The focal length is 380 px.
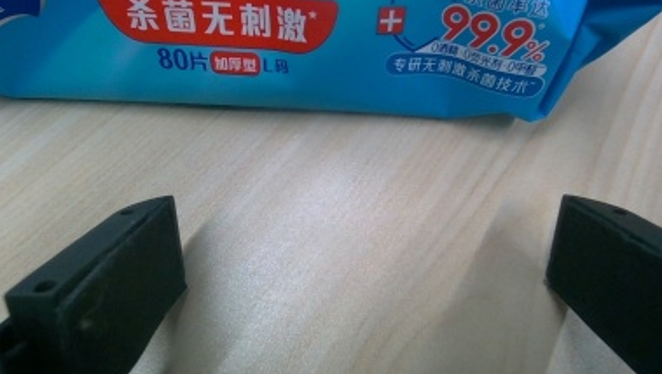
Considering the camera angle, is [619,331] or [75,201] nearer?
[619,331]

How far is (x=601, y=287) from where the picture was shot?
0.074 metres

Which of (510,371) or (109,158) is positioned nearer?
(510,371)

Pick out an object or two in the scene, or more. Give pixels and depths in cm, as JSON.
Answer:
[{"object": "wipes pack", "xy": [306, 35], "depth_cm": 9.6}]

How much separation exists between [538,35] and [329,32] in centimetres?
5.0

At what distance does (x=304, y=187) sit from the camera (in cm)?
10.9

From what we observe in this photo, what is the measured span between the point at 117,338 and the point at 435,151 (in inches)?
3.66

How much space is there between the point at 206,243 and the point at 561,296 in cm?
8.9

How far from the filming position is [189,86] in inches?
4.24

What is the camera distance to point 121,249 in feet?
0.212

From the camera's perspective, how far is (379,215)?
0.106 metres

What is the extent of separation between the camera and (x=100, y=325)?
0.060 m

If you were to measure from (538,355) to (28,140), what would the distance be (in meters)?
0.155

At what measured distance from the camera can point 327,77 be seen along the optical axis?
0.104 meters

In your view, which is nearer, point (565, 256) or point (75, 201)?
point (565, 256)

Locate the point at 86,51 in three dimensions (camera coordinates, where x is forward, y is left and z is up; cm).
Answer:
(10.3, 6.8, 3.8)

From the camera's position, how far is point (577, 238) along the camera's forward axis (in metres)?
0.078

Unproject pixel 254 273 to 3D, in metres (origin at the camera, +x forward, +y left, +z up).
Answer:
(0.098, 0.020, -0.022)
